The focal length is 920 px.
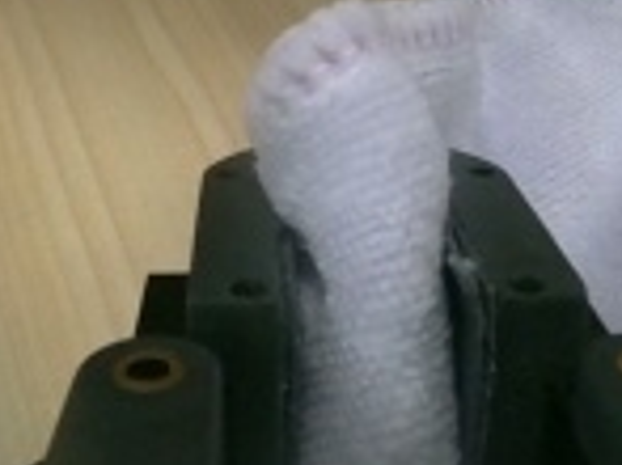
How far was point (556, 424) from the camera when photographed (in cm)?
7.7

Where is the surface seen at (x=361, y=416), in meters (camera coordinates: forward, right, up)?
(0.083, 0.004, -0.016)

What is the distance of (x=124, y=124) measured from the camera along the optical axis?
0.542 feet

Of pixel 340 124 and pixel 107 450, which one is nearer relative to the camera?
pixel 107 450

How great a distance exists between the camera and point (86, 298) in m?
0.149

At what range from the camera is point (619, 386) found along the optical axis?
6.9 centimetres

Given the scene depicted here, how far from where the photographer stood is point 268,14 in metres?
0.170

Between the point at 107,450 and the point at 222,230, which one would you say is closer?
the point at 107,450

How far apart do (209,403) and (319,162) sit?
0.028 meters

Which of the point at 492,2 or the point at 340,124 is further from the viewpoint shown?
the point at 492,2

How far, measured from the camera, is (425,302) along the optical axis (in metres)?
0.084

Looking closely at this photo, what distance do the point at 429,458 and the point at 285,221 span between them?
25 mm

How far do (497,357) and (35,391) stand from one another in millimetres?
90

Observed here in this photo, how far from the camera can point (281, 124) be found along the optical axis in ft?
0.287

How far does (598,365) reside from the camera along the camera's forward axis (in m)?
0.071

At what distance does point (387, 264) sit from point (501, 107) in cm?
5.6

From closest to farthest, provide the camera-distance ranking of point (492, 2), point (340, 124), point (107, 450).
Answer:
point (107, 450) → point (340, 124) → point (492, 2)

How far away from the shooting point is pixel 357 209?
3.33 inches

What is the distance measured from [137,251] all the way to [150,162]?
0.057ft

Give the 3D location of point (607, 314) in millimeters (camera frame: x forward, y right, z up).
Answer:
(104, 33, -9)

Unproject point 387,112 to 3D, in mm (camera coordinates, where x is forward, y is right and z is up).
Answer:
(86, 7, 11)

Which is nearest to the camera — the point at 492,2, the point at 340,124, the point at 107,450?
the point at 107,450
